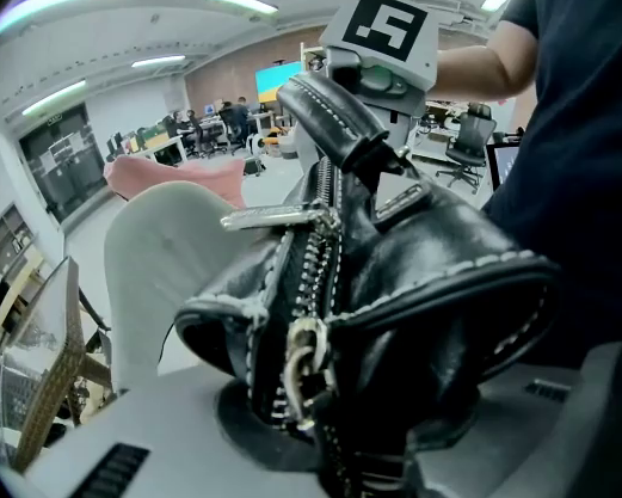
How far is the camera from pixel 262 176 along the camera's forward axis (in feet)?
8.26

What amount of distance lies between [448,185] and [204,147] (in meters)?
5.27

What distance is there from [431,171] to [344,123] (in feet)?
10.16

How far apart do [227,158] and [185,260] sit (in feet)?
13.25

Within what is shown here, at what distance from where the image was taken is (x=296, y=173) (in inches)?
96.54

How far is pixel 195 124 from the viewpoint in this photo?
11.659 feet

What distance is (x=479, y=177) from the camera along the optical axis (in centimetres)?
190.3

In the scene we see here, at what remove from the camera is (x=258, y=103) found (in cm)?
356.2

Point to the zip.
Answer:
(314, 270)

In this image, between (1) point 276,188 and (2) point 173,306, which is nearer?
(2) point 173,306

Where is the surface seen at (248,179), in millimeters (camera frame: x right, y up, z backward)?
(-900, 981, -2467)

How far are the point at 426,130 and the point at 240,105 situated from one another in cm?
370.6

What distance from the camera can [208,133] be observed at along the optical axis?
3797mm

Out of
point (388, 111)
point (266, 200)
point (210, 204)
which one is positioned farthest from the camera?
point (266, 200)

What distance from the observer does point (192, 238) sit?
0.40m

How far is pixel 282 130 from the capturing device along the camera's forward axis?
290.6 centimetres

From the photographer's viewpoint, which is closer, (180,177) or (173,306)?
(173,306)

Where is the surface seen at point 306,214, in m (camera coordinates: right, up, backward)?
(-0.003, 0.019, -0.100)
